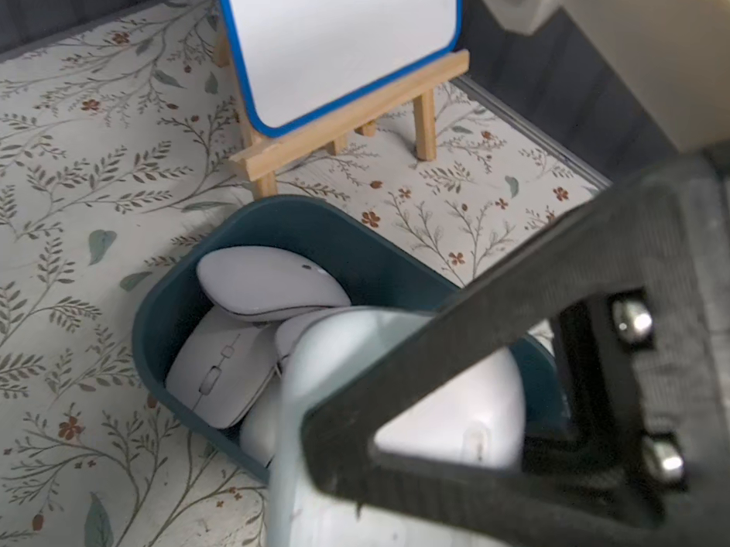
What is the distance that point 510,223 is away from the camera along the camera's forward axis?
47.4 centimetres

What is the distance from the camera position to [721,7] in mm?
83

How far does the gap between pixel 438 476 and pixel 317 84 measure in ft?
1.053

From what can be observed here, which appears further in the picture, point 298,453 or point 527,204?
point 527,204

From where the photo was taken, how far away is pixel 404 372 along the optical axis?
0.289ft

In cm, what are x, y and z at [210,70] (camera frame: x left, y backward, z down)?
(14.7, -51.4, -17.9)

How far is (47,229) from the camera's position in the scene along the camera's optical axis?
1.255 ft

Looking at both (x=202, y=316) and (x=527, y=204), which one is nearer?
(x=202, y=316)

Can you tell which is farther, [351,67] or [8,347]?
[351,67]

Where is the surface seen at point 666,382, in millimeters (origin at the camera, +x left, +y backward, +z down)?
(-42, -72, 15)

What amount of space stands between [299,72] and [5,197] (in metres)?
0.236

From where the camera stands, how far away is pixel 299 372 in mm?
105

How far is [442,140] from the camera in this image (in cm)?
52.2

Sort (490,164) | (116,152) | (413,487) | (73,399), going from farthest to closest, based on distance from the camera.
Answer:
(490,164)
(116,152)
(73,399)
(413,487)

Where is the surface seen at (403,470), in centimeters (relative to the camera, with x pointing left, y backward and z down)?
(-0.7, -9.0, 3.3)

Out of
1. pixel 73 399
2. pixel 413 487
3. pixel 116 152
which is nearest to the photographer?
pixel 413 487

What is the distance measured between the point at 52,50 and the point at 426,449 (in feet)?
1.758

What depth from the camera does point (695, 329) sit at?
0.229ft

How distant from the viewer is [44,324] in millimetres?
341

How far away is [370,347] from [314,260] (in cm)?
28.0

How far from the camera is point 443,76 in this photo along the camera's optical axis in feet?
1.431

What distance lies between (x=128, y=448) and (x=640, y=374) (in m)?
0.307
